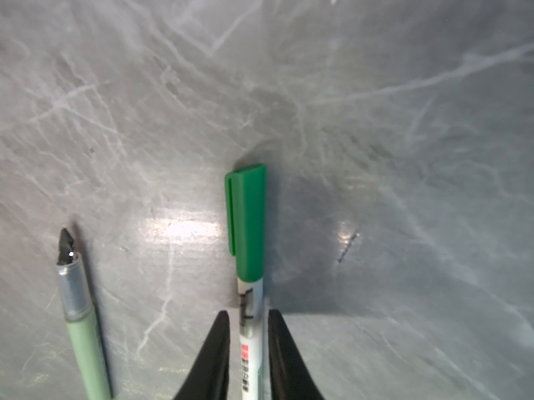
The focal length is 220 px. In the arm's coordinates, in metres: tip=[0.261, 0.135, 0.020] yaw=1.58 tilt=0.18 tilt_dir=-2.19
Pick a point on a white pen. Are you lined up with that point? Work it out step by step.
White pen: pixel (250, 332)
Going straight down, the gripper lands at: (246, 321)
Error right in the picture ≈ 0.002 m
Error up in the picture ≈ -0.004 m
Picture right, in the arm's axes = (cos(yaw), sin(yaw)) = (cos(1.58), sin(1.58)) = (-0.009, 1.000)
Picture up, in the arm's axes = (-sin(yaw), cos(yaw)) = (-1.000, -0.009)
Move = error right × picture right + error up × picture up = 0.002 × (-0.009, 1.000) + (-0.004) × (-1.000, -0.009) = (0.004, 0.002) m
Target = tip + move = (0.261, 0.135) + (0.004, 0.002) = (0.265, 0.137) m
Distance to move = √(0.004² + 0.002²) = 0.004 m
Lined up (within 0.02 m)? 0.004 < 0.02, so yes
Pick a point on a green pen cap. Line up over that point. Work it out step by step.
Green pen cap: pixel (248, 222)
Going straight down, the gripper lands at: (246, 321)
Error right in the picture ≈ 0.001 m
Error up in the picture ≈ 0.045 m
Picture right, in the arm's axes = (cos(yaw), sin(yaw)) = (cos(1.58), sin(1.58)) = (-0.009, 1.000)
Picture up, in the arm's axes = (-sin(yaw), cos(yaw)) = (-1.000, -0.009)
Move = error right × picture right + error up × picture up = 0.001 × (-0.009, 1.000) + 0.045 × (-1.000, -0.009) = (-0.045, 0.001) m
Target = tip + move = (0.261, 0.135) + (-0.045, 0.001) = (0.216, 0.136) m
Distance to move = √((-0.045)² + 0.001²) = 0.045 m
Lined up to begin with (within 0.02 m)? 0.045 ≥ 0.02, so no
